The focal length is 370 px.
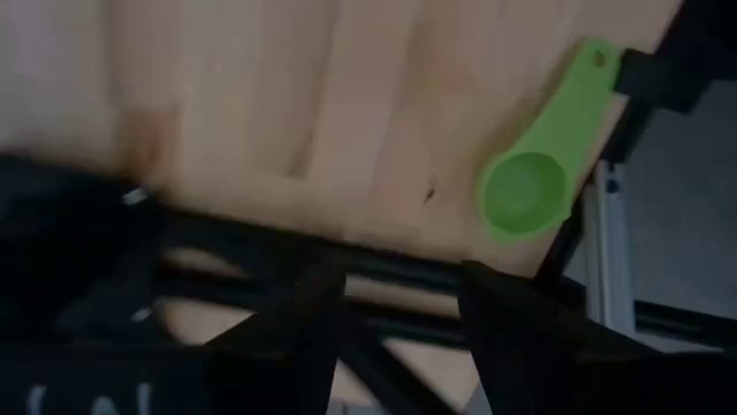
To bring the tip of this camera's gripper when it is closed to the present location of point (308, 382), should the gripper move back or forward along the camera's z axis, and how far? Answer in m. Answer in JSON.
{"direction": "back", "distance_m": 0.043}

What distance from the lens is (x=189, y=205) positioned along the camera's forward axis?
0.917ft

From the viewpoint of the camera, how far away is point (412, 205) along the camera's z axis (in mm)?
286

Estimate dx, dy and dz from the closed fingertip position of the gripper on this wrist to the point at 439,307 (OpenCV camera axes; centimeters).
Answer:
(5.0, 6.5, 21.9)

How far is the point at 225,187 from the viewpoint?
0.899ft

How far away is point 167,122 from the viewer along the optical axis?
25.2 centimetres

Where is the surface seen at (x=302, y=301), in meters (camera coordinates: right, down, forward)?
(-0.014, 0.018, 0.075)

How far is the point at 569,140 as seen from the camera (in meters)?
0.242

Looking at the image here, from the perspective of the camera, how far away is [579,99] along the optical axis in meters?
0.238

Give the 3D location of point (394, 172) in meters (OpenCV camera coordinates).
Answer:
(0.017, -0.028, 0.273)

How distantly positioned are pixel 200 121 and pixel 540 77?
0.230 meters

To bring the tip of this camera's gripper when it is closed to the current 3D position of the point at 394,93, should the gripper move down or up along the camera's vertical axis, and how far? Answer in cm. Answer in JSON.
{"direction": "up", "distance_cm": 9.7}

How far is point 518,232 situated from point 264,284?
0.199 meters

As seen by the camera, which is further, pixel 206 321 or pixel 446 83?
pixel 206 321

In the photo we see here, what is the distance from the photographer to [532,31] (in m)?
0.233

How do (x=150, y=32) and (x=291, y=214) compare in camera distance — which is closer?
(x=150, y=32)

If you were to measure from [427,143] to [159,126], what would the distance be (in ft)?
0.607

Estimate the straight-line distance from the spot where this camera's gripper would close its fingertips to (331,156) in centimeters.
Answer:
17.1

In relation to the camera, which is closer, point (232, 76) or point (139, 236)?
point (232, 76)

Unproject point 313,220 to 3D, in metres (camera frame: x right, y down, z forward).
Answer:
(-0.044, 0.007, 0.289)

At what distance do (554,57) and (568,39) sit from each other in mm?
12

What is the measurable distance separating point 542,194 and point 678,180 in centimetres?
11.2

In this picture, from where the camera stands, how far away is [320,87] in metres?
0.245

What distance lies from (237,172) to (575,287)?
0.931ft

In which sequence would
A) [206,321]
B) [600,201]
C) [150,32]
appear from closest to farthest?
[150,32] < [600,201] < [206,321]

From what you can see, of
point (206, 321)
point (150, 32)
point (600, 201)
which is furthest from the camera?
point (206, 321)

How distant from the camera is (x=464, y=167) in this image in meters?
0.273
